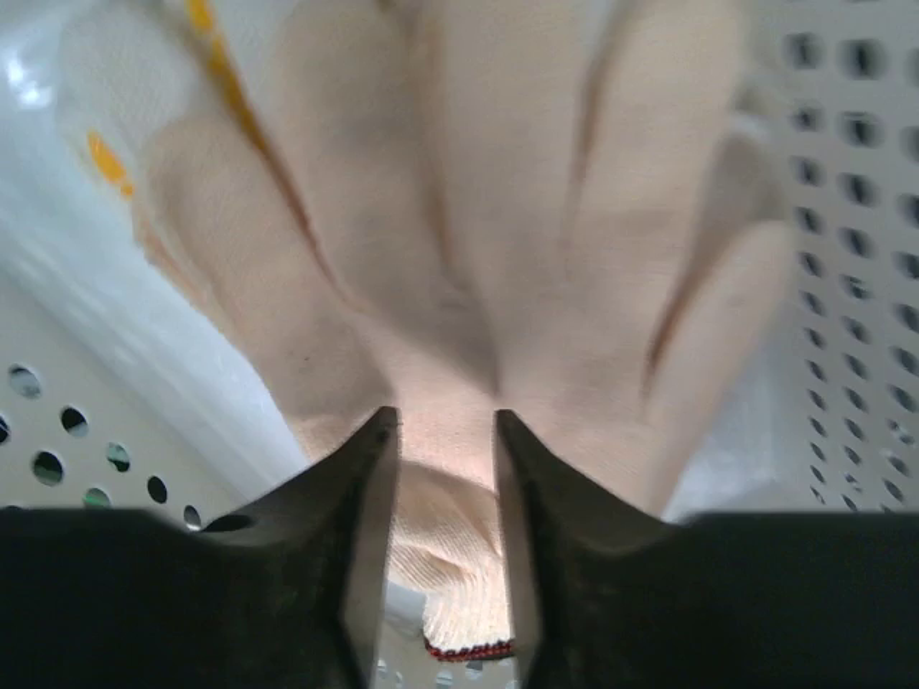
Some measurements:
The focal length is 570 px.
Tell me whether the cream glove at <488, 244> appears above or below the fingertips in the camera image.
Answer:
In the camera image, the cream glove at <488, 244> is above the fingertips.
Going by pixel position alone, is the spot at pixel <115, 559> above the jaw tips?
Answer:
No.
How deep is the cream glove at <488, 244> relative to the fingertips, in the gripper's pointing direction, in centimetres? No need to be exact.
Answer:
Looks like 2 cm.
